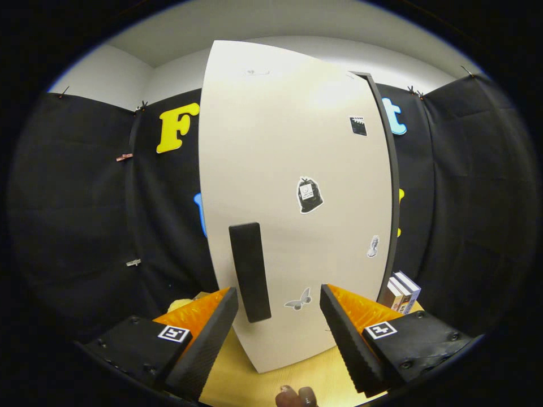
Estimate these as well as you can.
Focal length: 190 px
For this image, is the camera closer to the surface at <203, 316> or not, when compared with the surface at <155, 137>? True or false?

true

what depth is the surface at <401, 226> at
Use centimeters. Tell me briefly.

Looks like 76.3 cm.

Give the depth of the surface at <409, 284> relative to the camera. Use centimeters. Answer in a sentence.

Its depth is about 44.3 cm.

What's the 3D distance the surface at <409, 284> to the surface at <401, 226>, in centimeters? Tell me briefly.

approx 41.3 cm

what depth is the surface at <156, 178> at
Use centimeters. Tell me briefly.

Approximately 81.8 cm.

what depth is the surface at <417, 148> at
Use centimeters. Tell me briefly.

Maybe 70.2 cm.

